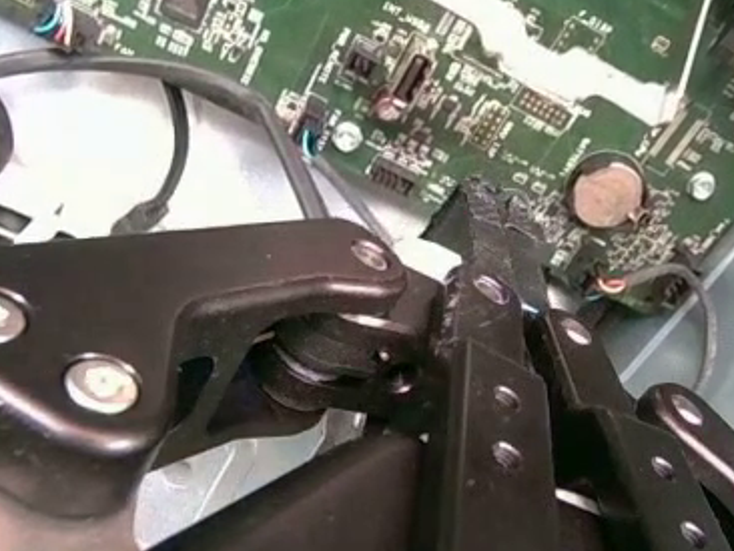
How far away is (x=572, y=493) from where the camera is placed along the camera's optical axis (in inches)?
3.68

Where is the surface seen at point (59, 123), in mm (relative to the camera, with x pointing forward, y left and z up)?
(238, 89, 44)

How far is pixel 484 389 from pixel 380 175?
14.0cm

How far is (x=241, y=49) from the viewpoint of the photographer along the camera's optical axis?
209mm

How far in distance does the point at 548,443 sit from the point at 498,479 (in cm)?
1.2

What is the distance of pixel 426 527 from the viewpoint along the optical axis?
71 millimetres

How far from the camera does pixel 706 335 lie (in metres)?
0.211

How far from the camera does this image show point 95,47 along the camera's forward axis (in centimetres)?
21.1

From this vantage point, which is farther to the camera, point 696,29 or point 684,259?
point 684,259

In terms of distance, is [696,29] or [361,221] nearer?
[696,29]

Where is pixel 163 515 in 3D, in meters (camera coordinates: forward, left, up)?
(0.184, 0.046, -0.055)

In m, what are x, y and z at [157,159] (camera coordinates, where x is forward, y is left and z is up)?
(0.239, 0.061, 0.034)

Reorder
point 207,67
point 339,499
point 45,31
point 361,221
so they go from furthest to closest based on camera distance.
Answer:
point 361,221
point 207,67
point 45,31
point 339,499

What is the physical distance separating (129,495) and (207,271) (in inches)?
1.17

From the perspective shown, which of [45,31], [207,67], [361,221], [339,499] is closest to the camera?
[339,499]

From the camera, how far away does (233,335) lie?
0.095 m

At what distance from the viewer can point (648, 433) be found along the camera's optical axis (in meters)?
0.099

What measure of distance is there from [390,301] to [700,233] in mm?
153

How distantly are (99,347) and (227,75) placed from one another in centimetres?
15.1

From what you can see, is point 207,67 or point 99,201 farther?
point 99,201

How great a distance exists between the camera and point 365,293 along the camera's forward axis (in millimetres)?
109

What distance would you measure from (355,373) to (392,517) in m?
0.037

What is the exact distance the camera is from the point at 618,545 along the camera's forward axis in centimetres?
8.4
